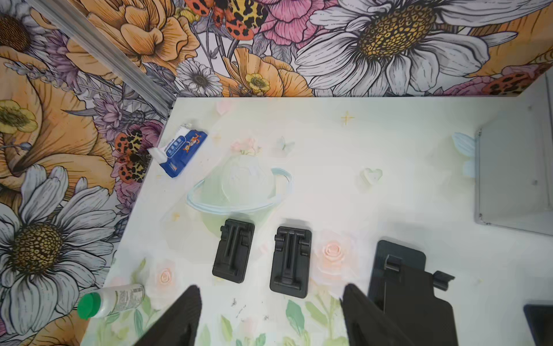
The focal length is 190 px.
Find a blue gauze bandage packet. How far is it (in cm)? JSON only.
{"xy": [173, 155], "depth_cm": 50.8}
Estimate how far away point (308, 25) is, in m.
0.333
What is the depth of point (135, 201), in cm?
54.0
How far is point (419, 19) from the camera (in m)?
0.290
